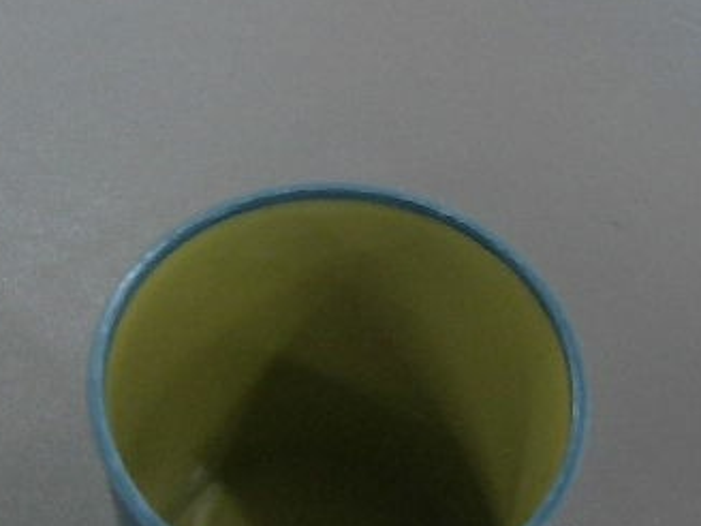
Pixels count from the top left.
Query: Please compare the spot at pixel (x=394, y=420) and the spot at pixel (x=413, y=107) and say which is nearer to the camera.
Result: spot at pixel (x=394, y=420)
Query: Work out how far the spot at pixel (x=528, y=33) is from the camera's viewpoint. Measure in millimeters. Number only.
Result: 393
Query: Depth check: which is nearer the camera, the spot at pixel (x=466, y=351) or the spot at pixel (x=693, y=251)?
Result: spot at pixel (x=466, y=351)
Query: Which is nearer to us in this shot, the spot at pixel (x=477, y=413) or the spot at pixel (x=86, y=272)?
Result: spot at pixel (x=477, y=413)
Query: Now find how far the spot at pixel (x=413, y=107) is from the spot at pixel (x=693, y=251). Measure in millimeters. Number only.
Result: 109
Query: How far is it from the spot at pixel (x=477, y=413) over to the spot at pixel (x=86, y=272), in millimeters? Number only.
Result: 136
